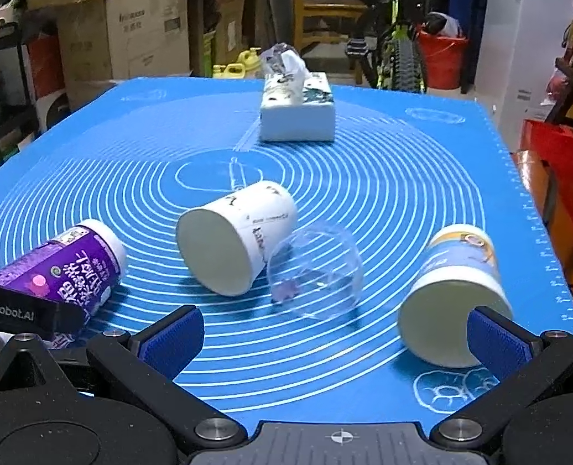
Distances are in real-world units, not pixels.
A straight line from the spot at [225, 367] to the spot at [366, 307] would be 10.5 centimetres long.
Going straight from the spot at [34, 8] to the spot at [25, 87] covers 24.8 centimetres.
In this image, the depth of the spot at [366, 307] is roughly 28.1 centimetres.
